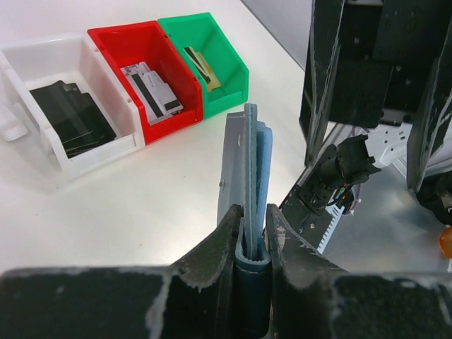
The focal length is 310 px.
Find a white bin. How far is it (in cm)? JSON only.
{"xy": [44, 60], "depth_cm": 42.8}
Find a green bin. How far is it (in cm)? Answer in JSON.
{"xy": [194, 32], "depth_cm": 59.2}
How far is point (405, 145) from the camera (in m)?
0.534
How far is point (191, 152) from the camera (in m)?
0.551
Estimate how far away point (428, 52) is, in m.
0.200
